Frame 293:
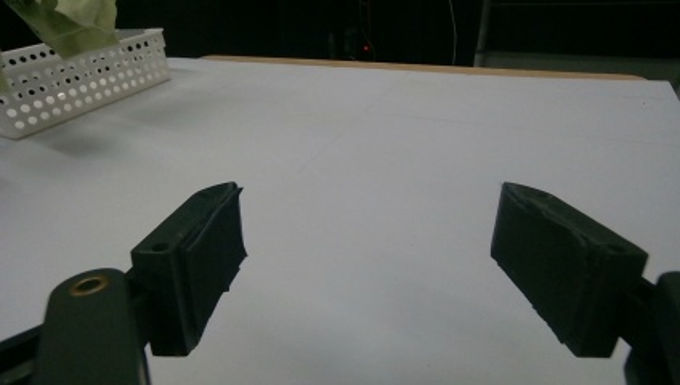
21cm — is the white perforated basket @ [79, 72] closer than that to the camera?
no
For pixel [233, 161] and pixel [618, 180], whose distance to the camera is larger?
pixel [233, 161]
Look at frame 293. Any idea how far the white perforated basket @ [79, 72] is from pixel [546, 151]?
about 54.2cm
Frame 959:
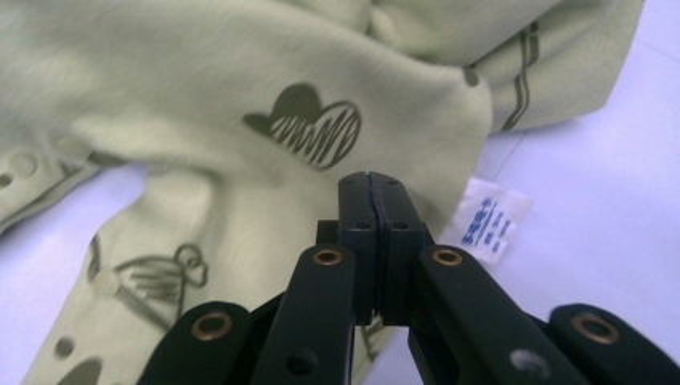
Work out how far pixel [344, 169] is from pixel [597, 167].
about 9.8cm
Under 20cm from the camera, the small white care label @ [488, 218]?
yes
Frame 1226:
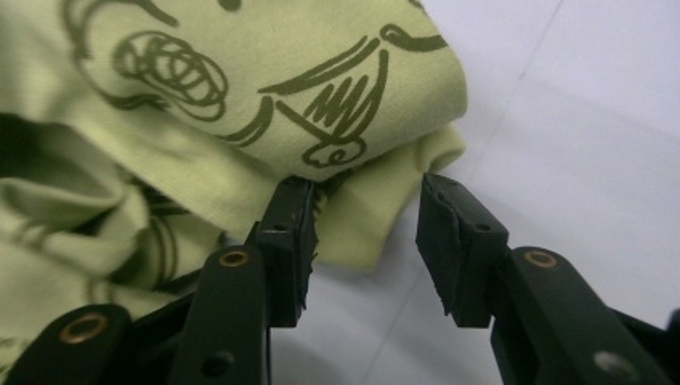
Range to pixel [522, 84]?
about 13.2cm
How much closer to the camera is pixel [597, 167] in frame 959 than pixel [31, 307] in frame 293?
6.6cm
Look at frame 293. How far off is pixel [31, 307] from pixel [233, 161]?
about 17.1cm
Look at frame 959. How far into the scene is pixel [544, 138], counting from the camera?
about 13.5cm
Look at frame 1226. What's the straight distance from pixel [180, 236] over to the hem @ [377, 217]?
about 6.7cm
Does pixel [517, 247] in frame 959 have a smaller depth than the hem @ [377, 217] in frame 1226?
no
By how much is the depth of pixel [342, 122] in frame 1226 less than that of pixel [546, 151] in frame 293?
18.9cm
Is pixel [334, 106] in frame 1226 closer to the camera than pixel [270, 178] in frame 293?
yes
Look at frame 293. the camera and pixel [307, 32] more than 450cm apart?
no
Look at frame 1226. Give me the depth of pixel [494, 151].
about 12.7cm
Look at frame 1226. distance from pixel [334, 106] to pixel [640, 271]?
about 11.3cm
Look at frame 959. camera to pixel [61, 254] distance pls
about 12.7cm
